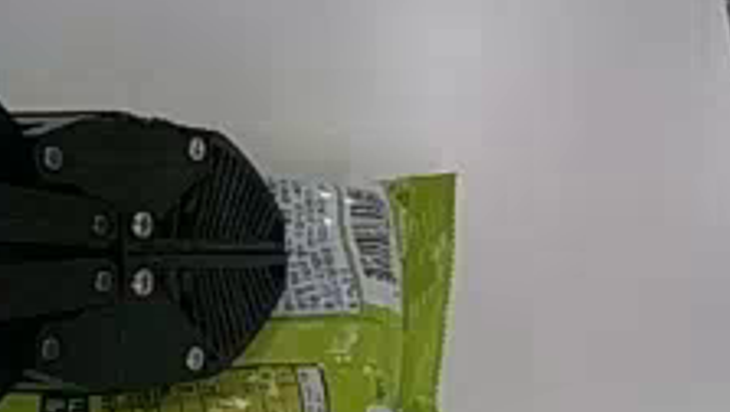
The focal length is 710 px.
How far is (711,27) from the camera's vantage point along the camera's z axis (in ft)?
1.524

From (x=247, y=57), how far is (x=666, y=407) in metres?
0.269

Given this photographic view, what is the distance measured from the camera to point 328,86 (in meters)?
0.301

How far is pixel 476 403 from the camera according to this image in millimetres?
296

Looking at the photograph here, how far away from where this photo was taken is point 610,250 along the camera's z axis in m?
0.360

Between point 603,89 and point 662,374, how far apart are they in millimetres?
162

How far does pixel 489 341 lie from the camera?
0.307 meters

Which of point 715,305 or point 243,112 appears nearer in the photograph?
point 243,112

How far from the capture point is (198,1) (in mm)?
283

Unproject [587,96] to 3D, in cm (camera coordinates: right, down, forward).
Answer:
(12.3, -6.1, 38.0)

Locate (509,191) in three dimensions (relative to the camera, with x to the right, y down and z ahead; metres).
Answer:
(0.069, -0.007, 0.334)

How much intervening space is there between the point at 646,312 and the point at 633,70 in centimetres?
14.6

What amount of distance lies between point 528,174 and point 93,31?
192 millimetres

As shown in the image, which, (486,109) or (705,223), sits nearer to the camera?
(486,109)

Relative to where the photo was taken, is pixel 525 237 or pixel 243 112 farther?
pixel 525 237

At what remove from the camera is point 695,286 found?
1.280 feet

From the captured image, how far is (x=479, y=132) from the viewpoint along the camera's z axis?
334 millimetres
